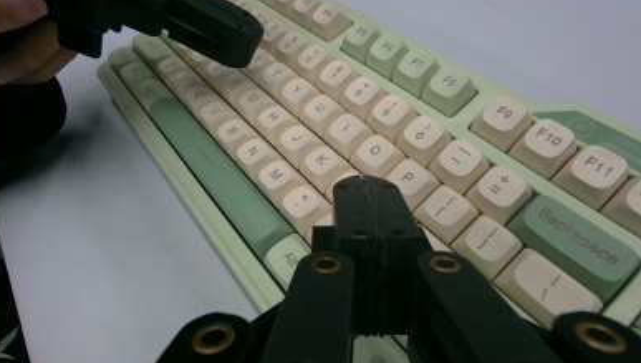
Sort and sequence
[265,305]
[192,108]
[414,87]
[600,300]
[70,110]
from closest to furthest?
1. [600,300]
2. [265,305]
3. [414,87]
4. [192,108]
5. [70,110]

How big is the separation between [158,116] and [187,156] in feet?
0.13

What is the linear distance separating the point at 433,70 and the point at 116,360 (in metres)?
0.19

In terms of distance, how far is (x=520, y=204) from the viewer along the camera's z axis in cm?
12.8

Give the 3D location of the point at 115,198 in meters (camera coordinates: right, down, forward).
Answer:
(-0.118, 0.010, 0.209)

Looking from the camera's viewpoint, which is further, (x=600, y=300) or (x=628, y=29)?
(x=628, y=29)

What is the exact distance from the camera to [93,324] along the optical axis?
0.557 ft

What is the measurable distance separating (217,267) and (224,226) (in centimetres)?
2.7

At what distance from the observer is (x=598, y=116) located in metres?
0.14

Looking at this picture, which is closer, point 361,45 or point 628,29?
point 361,45

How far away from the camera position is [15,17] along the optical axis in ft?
0.49

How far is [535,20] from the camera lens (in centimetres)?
22.2

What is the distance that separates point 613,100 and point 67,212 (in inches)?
12.01

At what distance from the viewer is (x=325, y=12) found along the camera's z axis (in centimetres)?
20.3

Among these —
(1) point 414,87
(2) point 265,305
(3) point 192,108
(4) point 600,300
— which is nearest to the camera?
(4) point 600,300

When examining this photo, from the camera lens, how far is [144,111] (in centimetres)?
20.9

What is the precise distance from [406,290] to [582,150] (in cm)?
9.9

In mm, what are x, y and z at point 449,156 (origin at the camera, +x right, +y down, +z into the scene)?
(51, -10, 141)

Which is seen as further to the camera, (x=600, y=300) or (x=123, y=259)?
(x=123, y=259)

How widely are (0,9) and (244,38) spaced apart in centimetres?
9.4

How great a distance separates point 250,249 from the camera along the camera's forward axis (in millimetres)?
150

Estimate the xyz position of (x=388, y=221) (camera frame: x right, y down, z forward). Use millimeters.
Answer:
(15, 9, 80)

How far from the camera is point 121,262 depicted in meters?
0.18
